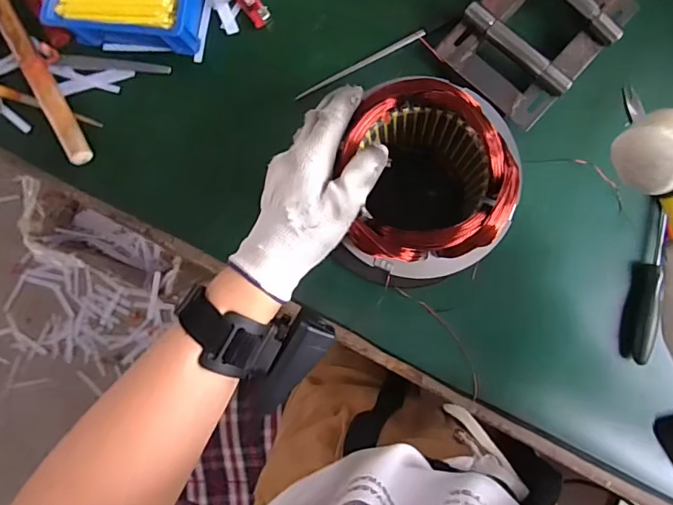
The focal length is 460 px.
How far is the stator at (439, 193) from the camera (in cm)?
40.9
